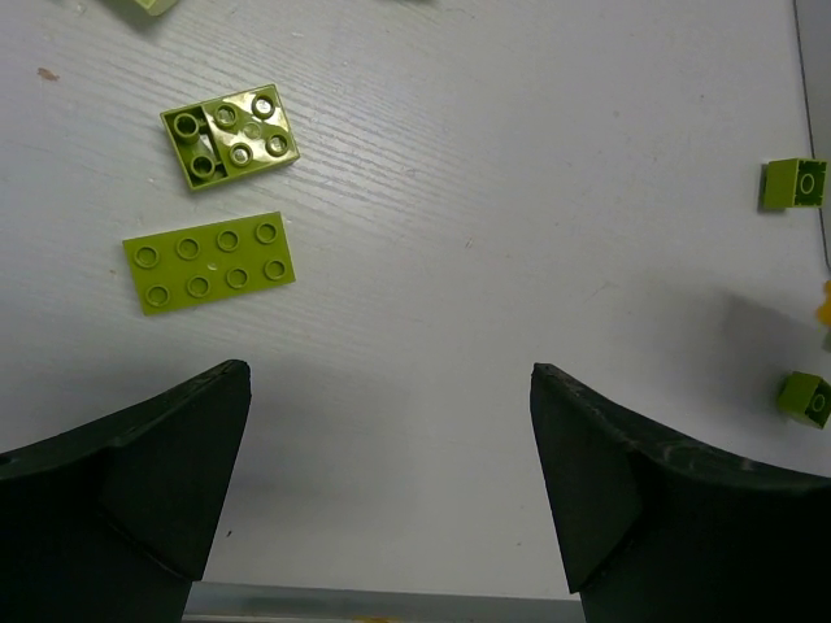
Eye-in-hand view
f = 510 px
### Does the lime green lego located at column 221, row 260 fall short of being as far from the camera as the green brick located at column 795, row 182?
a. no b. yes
b. yes

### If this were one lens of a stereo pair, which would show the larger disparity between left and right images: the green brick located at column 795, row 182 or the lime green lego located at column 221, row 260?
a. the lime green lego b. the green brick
a. the lime green lego

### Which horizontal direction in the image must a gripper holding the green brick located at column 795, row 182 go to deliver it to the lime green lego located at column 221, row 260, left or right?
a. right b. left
b. left

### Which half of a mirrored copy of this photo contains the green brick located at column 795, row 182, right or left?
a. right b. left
b. left

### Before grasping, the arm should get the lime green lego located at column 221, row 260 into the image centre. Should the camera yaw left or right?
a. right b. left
b. left

